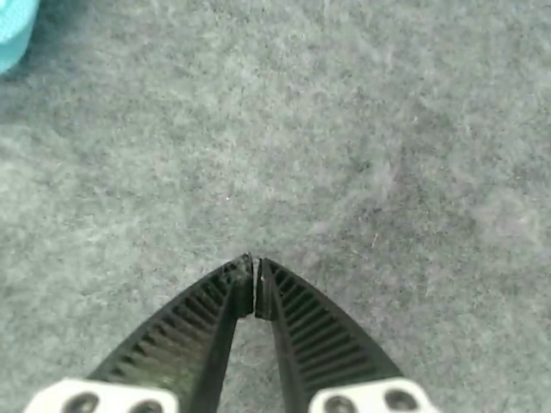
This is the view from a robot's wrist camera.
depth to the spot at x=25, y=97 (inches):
5.5
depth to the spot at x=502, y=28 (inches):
7.4
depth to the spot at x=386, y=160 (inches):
6.4
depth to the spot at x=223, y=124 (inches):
6.0
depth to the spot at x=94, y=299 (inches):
5.2
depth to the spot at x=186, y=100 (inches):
5.9
